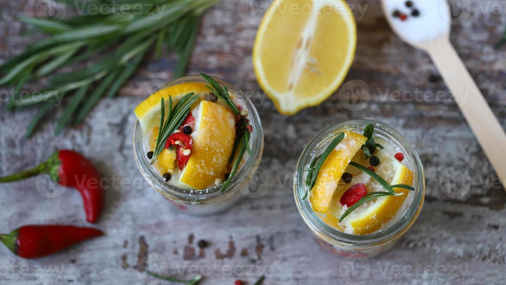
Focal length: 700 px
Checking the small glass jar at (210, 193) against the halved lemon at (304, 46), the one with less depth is the small glass jar.
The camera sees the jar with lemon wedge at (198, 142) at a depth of 32.5 cm.
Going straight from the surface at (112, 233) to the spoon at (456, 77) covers 21.0 cm.
